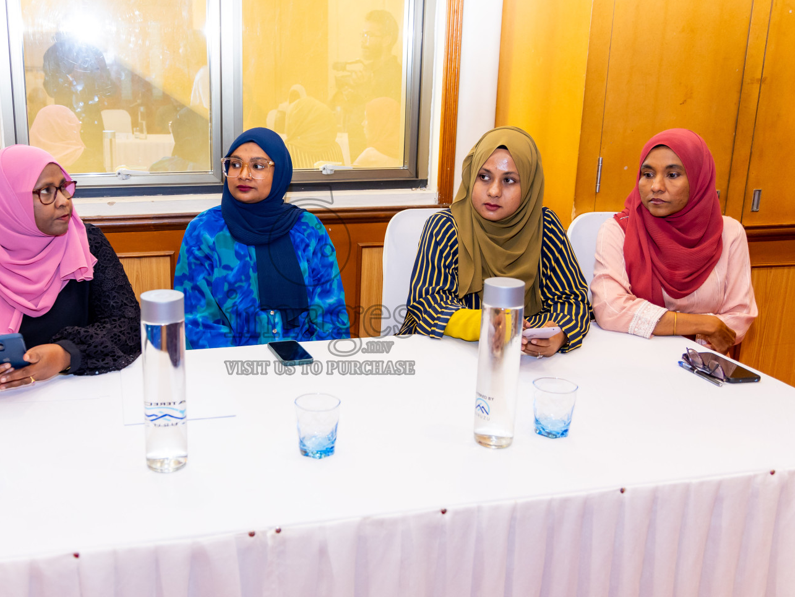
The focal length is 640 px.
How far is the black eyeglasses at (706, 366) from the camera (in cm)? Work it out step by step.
Endpoints: (684, 353), (726, 375)
Actual size ≈ 10.2 cm
Size in the image = sqrt((726 - 684)^2 + (375 - 353)^2) = 47 px
Depth = focal length * actual size / size in the image = 640 * 10.2 / 47 = 138.9 cm
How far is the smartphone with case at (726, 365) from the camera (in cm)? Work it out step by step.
Endpoints: (699, 353), (756, 381)
Actual size ≈ 13.8 cm
Size in the image = sqrt((756 - 699)^2 + (381 - 353)^2) = 64 px
Depth = focal length * actual size / size in the image = 640 * 13.8 / 64 = 138.0 cm
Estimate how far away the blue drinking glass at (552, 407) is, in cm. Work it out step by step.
Endpoints: (555, 377), (555, 438)
Actual size ≈ 10.4 cm
Size in the image = 438 - 377 = 61 px
Depth = focal length * actual size / size in the image = 640 * 10.4 / 61 = 109.1 cm
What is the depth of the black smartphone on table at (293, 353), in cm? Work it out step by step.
Endpoints: (268, 343), (313, 360)
Actual size ≈ 11.2 cm
Size in the image = sqrt((313 - 268)^2 + (360 - 343)^2) = 48 px
Depth = focal length * actual size / size in the image = 640 * 11.2 / 48 = 149.3 cm
